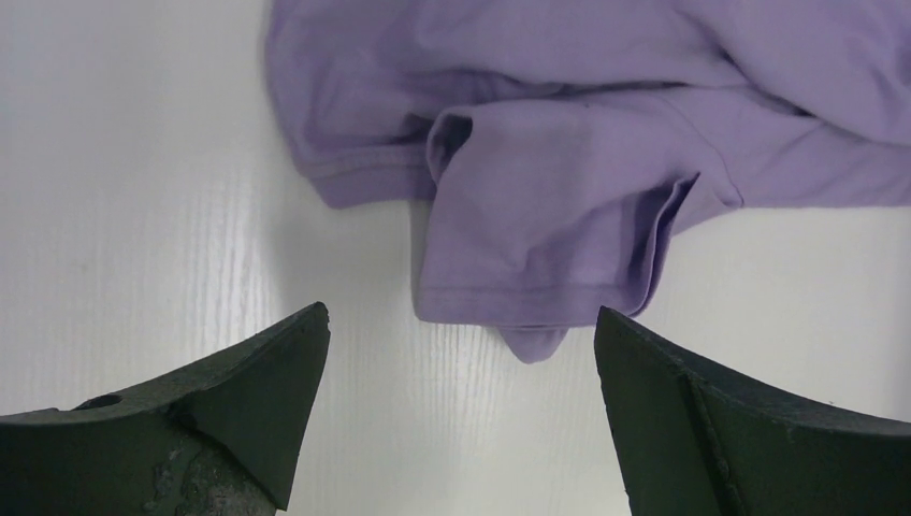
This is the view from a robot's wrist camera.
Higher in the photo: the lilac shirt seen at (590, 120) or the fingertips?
The lilac shirt seen at (590, 120).

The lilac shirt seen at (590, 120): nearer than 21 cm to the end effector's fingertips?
Yes.

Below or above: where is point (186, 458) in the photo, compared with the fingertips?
Below.

